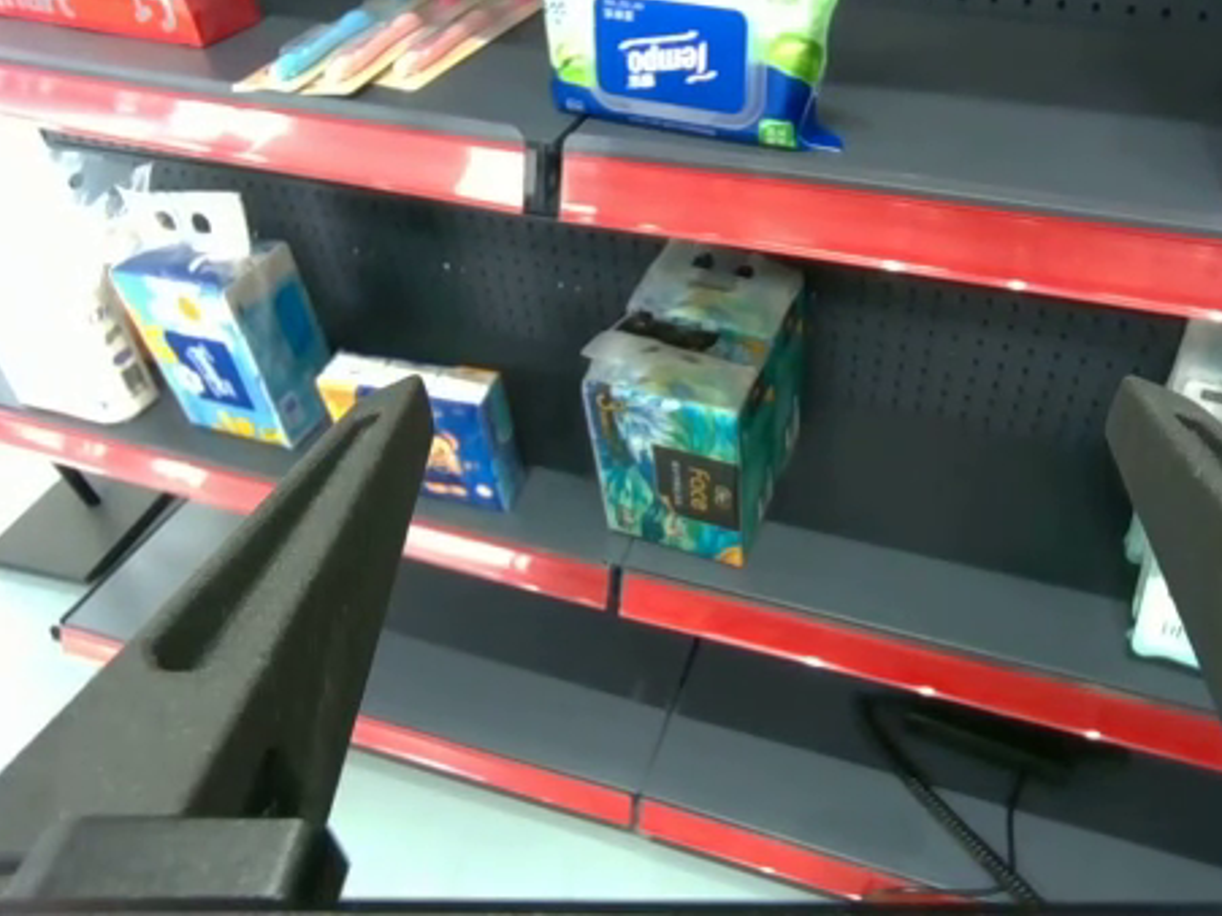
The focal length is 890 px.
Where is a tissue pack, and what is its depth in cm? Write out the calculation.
Location: (218, 310)
Edges: (193, 250), (290, 444)
Size in the image = √((290 − 193)² + (444 − 250)²) = 217 px
Physical size ≈ 18.6 cm
Distance from the camera = focal length × physical size ÷ size in the image = 890 × 18.6 ÷ 217 = 76.3 cm
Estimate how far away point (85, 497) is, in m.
1.310
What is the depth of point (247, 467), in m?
0.819
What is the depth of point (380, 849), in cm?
96.0
